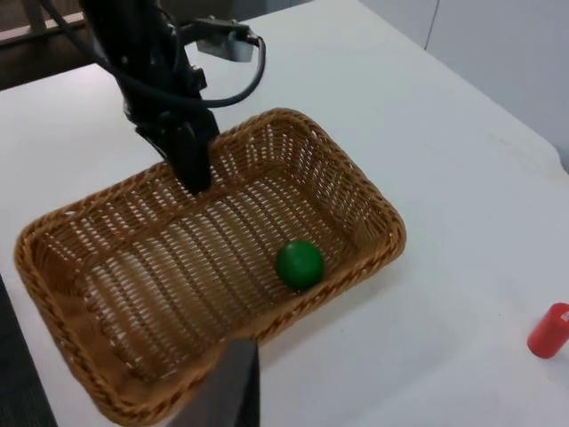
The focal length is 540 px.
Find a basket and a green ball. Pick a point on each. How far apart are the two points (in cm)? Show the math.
Basket: at (147, 273), depth ≈ 55.7 cm
Green ball: at (299, 266), depth ≈ 53.6 cm
Offset across the image ≈ 15.6 cm
Depth offset = 55.7 - 53.6 = 2.1 cm
Straight-line distance = √(offset across the image² + depth offset²) = √(15.6² + 2.1²) = 15.7 cm
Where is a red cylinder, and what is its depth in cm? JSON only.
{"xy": [549, 334], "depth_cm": 52.1}
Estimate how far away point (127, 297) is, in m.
0.540
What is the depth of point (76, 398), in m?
0.493
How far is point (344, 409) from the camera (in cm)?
50.0
